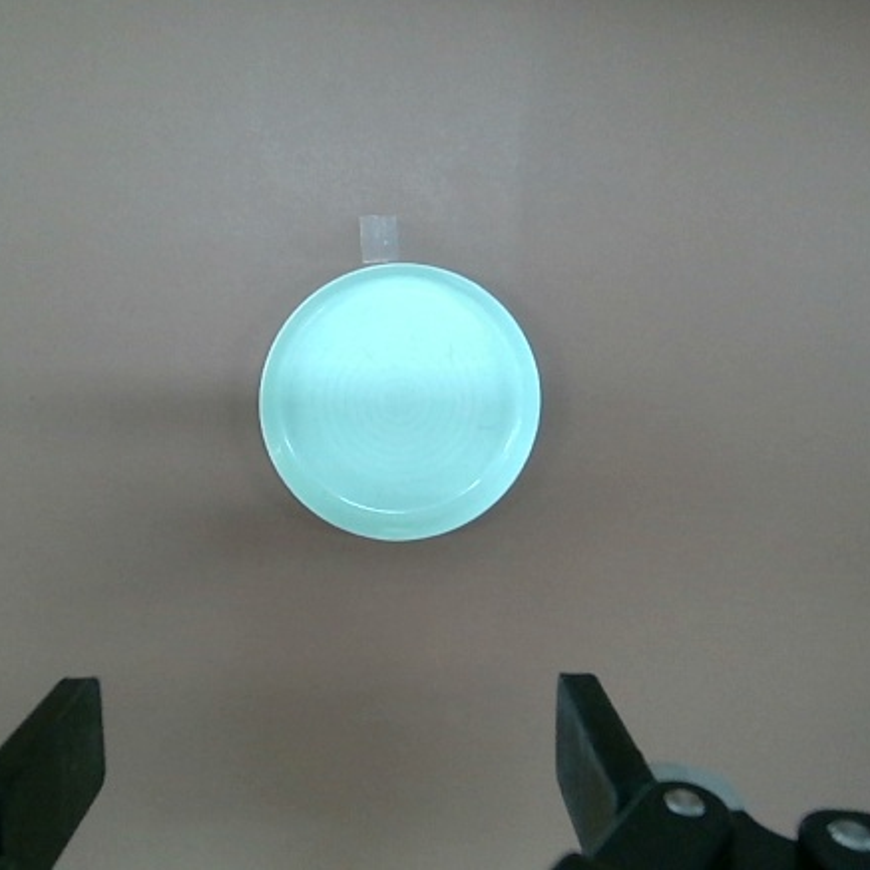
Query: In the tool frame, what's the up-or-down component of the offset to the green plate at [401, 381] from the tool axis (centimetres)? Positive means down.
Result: -4
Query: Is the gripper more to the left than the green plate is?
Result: yes
